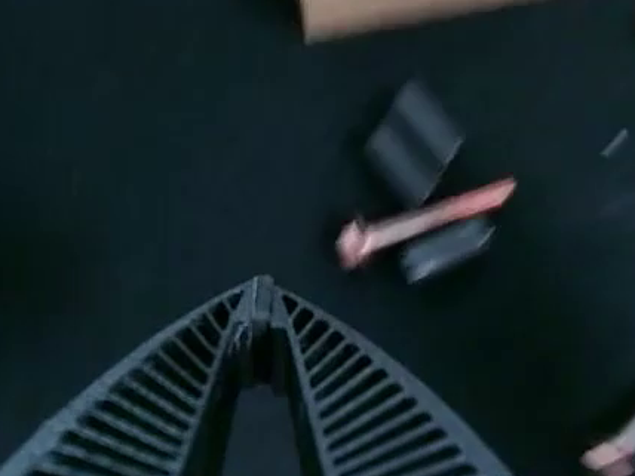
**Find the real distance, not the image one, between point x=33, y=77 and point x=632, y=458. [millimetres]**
272

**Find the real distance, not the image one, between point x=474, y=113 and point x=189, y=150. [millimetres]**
115

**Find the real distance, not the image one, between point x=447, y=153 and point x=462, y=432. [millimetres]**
182

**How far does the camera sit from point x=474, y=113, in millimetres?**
270

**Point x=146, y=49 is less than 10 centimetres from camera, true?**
no

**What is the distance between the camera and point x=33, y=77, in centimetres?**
27.2

